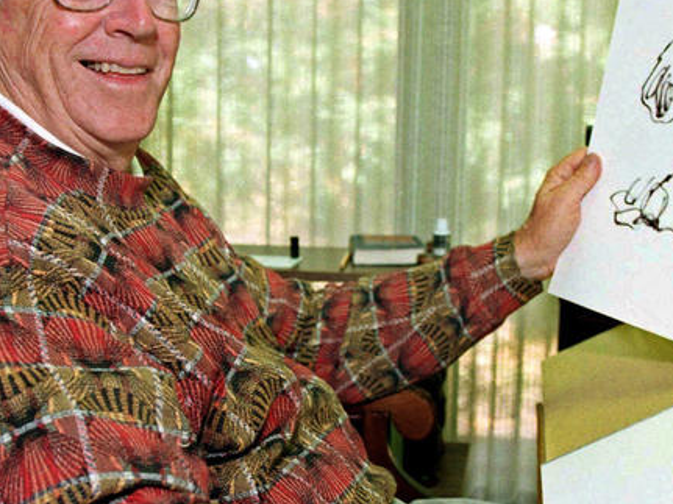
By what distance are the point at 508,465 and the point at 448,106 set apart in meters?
1.05

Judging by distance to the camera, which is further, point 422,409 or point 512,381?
point 512,381

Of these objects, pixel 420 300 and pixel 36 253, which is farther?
pixel 420 300

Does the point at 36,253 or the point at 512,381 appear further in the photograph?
the point at 512,381

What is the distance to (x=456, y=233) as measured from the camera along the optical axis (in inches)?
110

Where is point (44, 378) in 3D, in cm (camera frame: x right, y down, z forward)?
(-22, 9, 74)

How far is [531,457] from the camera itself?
2816 mm

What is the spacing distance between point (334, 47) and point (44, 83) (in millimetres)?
1780

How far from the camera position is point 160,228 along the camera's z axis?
1.11 metres

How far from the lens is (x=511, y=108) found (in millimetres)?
2730

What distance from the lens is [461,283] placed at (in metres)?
1.32

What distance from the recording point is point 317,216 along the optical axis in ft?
9.26

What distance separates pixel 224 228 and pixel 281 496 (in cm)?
189

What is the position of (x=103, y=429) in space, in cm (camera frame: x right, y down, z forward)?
(-17, 13, 72)

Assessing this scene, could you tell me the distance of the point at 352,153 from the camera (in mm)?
2805

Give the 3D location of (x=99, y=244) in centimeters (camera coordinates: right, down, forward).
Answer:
(-23, -1, 94)

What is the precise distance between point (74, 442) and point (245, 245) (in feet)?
6.71

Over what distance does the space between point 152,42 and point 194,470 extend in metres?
0.54

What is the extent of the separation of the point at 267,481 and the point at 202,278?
25 cm

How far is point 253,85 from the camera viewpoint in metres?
2.78

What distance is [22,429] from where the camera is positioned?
71cm

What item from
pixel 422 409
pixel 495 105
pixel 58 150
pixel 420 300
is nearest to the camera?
pixel 58 150

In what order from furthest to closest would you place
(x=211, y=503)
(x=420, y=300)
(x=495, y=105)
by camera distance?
(x=495, y=105)
(x=420, y=300)
(x=211, y=503)
